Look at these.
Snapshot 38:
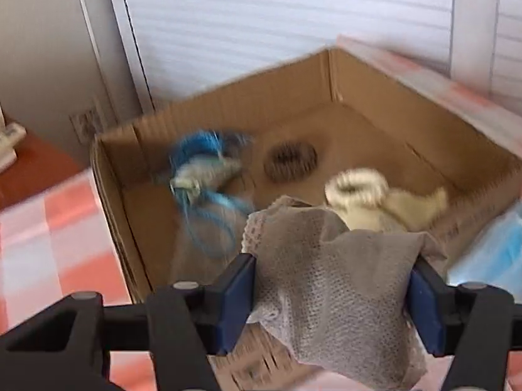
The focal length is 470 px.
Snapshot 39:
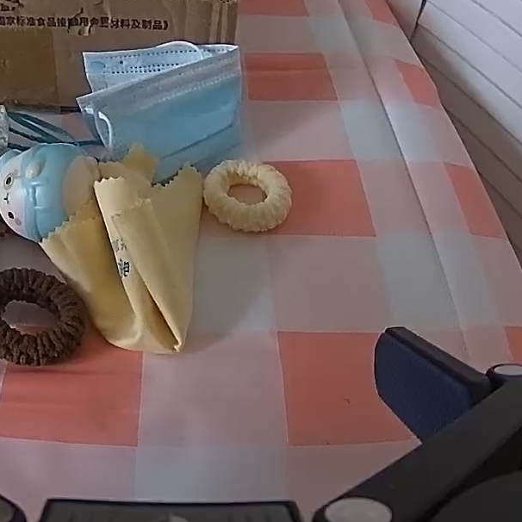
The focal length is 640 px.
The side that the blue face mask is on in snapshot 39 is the left.
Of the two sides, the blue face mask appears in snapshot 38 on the right.
